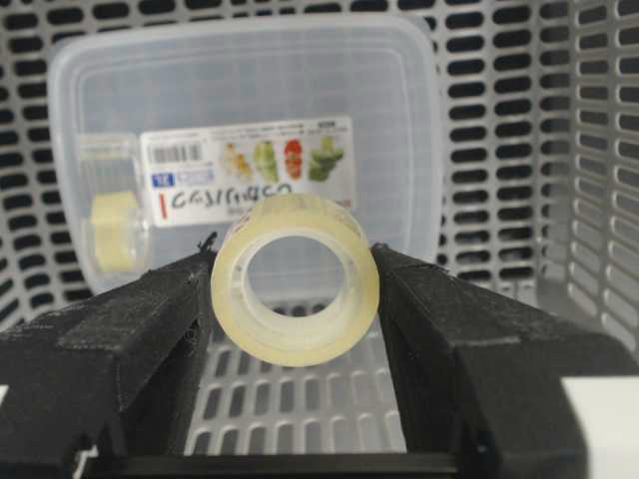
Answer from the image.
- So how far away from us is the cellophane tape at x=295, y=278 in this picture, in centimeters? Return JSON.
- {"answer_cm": 36.9}
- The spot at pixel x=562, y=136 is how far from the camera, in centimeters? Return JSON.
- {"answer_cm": 41.2}
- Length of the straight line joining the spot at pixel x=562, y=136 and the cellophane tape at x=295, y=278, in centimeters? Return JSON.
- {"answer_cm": 19.9}
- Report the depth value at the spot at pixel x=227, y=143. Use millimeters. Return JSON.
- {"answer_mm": 348}
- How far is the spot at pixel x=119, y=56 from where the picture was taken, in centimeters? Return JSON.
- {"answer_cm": 33.6}
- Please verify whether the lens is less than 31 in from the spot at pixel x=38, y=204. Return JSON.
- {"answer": true}
